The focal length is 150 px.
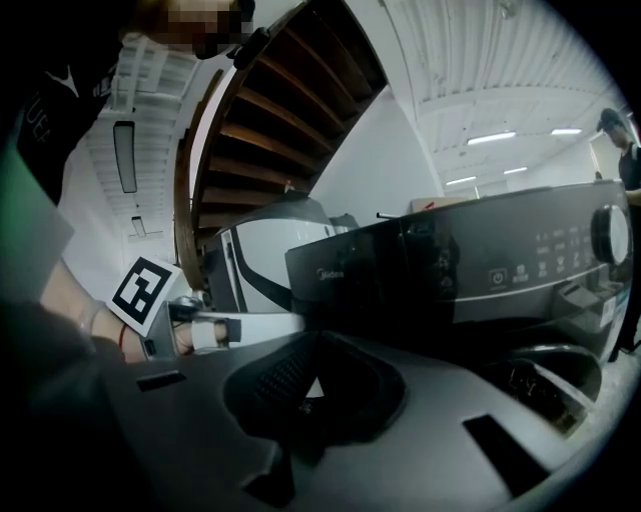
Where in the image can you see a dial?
(611, 235)

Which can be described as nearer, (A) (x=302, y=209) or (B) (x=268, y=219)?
(B) (x=268, y=219)

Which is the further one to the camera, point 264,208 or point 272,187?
point 272,187

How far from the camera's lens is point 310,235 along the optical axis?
576 millimetres

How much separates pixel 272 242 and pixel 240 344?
17.47 inches

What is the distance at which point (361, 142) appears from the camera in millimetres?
1434

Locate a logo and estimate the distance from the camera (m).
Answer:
(336, 275), 0.203 m

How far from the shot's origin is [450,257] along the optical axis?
11.9 centimetres

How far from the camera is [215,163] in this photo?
905 millimetres

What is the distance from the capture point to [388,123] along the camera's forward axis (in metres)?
1.264

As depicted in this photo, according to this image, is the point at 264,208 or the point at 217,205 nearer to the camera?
the point at 264,208

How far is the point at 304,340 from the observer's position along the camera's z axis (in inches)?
3.79

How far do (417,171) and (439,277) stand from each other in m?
1.695

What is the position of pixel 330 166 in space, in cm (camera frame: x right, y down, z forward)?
(9.8, -109.5, 165.9)

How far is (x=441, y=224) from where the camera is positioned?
0.121 metres

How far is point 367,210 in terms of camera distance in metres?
1.588

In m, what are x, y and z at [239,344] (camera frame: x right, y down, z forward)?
(-0.068, 0.073, 0.107)

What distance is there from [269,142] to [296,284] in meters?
1.383

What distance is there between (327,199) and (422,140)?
4.708ft
